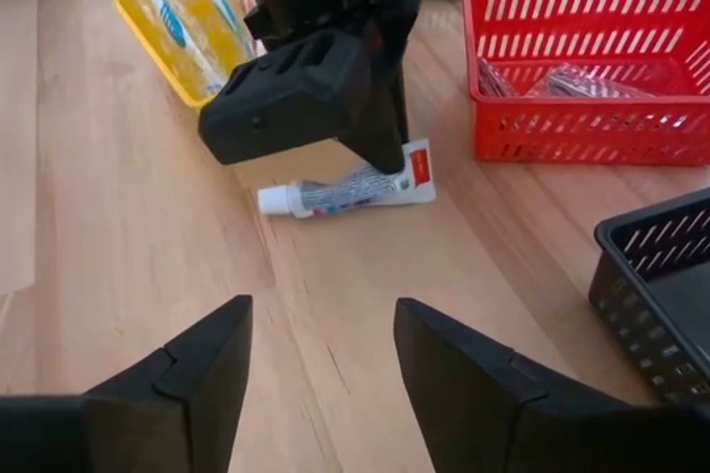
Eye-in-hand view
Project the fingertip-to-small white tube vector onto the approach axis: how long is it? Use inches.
5.2 inches from the fingertips.
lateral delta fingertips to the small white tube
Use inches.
Best guess: 0.7 inches to the right.
